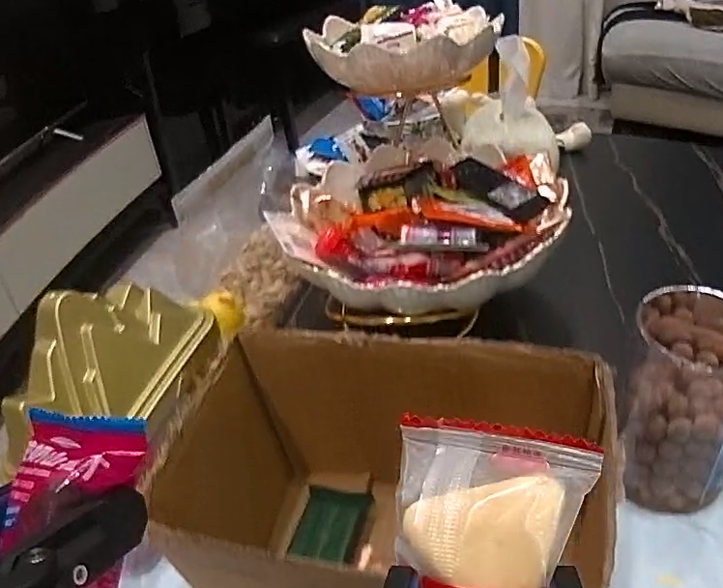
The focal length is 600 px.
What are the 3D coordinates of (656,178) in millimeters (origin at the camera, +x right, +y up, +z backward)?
(428, 191, -806)

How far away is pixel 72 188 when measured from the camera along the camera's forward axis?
1.419 meters

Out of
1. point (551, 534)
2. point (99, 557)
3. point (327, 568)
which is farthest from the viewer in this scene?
point (327, 568)

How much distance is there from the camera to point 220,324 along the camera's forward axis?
541mm

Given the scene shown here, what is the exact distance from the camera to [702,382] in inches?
12.26

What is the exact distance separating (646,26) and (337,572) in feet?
6.409

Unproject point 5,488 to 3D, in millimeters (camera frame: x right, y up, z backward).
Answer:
(-111, -50, -151)

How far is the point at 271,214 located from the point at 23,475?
0.439 m

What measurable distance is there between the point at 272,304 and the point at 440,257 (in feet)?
0.681

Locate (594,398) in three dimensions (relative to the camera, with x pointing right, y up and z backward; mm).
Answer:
(130, -57, -312)

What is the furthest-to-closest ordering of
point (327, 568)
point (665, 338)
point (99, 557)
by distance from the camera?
point (665, 338), point (327, 568), point (99, 557)

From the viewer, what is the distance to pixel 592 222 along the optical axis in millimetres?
716

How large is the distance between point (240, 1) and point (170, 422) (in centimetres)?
173.1

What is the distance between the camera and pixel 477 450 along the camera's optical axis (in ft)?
0.397

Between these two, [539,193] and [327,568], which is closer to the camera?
[327,568]

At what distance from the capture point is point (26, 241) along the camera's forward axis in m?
1.294

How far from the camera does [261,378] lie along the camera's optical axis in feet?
1.309

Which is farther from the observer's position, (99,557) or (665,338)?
(665,338)

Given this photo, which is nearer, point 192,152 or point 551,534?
point 551,534

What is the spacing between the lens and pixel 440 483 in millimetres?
120

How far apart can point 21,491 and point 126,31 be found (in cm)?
176.1

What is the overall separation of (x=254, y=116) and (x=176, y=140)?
2.036 feet

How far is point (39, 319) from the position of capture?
397 mm
